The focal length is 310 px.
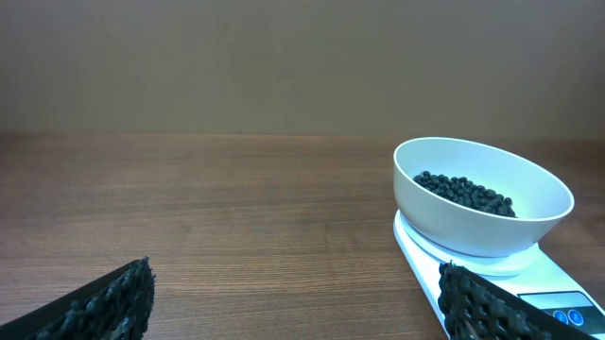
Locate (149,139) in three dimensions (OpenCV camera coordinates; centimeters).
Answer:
(-28.6, -5.9, 56.8)

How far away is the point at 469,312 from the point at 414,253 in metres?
0.25

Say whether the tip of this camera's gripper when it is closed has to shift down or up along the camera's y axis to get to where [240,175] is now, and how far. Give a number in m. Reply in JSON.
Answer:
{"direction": "up", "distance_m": 0.027}

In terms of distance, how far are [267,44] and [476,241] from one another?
44.7 centimetres

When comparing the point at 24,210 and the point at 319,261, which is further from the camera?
the point at 24,210

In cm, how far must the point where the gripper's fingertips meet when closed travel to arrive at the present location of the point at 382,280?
24.6

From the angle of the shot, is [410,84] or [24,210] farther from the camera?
[410,84]

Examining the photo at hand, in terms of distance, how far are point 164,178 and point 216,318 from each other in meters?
0.26

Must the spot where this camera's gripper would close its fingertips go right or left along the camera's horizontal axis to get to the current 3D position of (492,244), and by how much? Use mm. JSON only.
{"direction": "right", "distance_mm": 166}

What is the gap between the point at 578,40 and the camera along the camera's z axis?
22.97 inches

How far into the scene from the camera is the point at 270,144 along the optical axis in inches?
22.74

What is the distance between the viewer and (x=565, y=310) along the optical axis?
0.27 m

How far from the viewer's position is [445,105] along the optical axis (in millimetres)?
627

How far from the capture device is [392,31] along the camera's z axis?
54.5 centimetres

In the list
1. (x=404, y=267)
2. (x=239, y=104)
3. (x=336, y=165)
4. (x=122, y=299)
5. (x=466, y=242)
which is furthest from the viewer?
(x=239, y=104)

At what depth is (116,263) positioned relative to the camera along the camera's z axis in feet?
1.02

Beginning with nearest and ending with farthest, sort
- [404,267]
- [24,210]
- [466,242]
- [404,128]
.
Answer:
[466,242]
[404,267]
[24,210]
[404,128]

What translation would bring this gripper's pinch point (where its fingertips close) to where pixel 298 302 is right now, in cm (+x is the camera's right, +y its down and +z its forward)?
(-0.4, 8.9, 19.0)

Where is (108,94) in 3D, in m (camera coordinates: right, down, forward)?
(-0.357, -0.139, 0.555)

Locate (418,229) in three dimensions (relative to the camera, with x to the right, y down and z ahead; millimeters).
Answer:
(118, 61, 314)

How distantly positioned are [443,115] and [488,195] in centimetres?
32.7

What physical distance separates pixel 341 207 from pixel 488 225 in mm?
195

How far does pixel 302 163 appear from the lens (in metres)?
0.52

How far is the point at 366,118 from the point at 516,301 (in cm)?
57.8

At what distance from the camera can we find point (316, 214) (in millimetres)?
401

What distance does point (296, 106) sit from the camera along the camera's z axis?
23.59 inches

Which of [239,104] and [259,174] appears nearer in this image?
[259,174]
